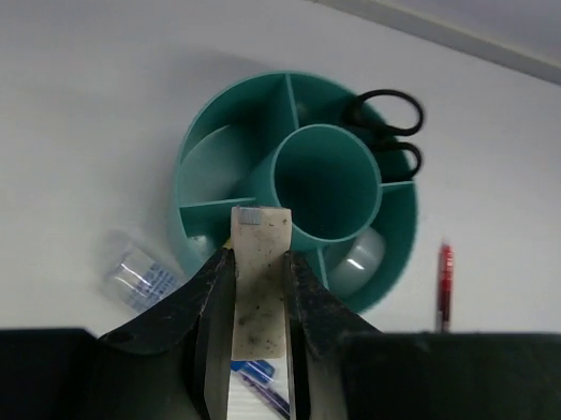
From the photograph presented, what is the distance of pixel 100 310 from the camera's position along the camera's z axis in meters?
0.27

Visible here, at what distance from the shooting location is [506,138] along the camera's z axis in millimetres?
425

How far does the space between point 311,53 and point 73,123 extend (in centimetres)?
20.1

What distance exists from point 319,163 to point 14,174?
0.641 ft

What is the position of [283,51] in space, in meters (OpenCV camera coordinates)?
(0.003, -0.133, 0.353)

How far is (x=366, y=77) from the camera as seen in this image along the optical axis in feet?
1.24

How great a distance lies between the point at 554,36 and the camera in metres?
0.46

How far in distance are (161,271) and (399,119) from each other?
0.25 m

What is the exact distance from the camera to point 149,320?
7.9 cm

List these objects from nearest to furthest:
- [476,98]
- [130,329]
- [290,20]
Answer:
[130,329] < [290,20] < [476,98]

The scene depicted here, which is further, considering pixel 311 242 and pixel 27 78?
pixel 27 78

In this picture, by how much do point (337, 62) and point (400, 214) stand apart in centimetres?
17.2

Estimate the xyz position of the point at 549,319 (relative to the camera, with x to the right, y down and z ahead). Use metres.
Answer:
(0.258, 0.105, 0.400)

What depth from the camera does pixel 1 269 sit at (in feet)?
0.83

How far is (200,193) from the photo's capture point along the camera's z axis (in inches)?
11.48

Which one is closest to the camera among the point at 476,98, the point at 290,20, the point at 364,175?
the point at 364,175

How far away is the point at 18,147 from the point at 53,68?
0.202 feet

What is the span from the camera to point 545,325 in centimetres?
39.6

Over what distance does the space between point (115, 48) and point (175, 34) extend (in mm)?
47

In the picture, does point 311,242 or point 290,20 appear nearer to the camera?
point 311,242

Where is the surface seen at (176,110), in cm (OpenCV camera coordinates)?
(-7.8, -7.4, 31.2)

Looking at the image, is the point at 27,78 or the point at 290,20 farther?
the point at 290,20

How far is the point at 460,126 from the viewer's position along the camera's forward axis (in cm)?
40.7
